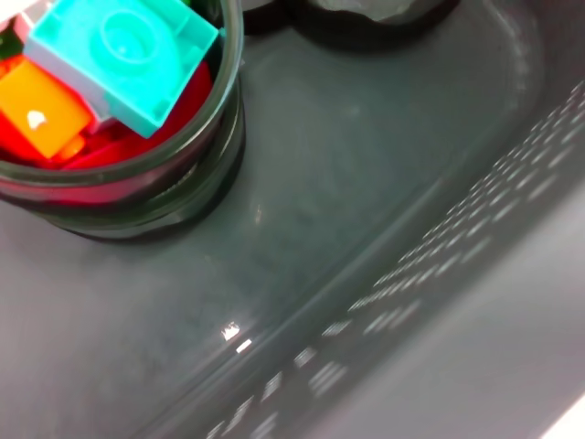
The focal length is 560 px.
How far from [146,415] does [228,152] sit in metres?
0.09

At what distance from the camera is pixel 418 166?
0.661 ft

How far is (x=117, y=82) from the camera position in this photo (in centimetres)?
12.5

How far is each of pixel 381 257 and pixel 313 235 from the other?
25mm

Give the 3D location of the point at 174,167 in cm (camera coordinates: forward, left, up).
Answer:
(12.3, 2.5, 1.2)

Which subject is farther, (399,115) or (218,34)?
(399,115)

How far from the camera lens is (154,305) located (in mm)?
192

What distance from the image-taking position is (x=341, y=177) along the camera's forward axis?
201 millimetres

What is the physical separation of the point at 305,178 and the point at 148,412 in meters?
0.10

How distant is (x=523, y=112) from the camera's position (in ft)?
0.67

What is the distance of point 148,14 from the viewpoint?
0.14 metres

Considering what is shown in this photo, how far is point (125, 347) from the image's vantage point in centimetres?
19.0

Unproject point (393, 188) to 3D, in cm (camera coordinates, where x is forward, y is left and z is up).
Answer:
(20.0, -3.8, 1.2)

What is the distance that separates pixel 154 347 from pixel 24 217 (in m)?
0.07

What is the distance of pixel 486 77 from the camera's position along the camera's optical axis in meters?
0.21

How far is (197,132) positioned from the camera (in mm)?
116

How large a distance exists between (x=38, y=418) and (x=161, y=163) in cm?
12.0

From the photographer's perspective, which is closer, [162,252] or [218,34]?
[218,34]

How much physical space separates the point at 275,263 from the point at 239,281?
1.4 cm

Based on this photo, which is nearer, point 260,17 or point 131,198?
point 131,198

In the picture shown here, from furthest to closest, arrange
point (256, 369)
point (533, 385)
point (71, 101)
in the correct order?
point (256, 369) > point (71, 101) > point (533, 385)

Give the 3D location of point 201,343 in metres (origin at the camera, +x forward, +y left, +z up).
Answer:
(0.190, 0.029, -0.041)

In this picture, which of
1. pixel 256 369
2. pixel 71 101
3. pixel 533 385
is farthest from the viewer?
pixel 256 369
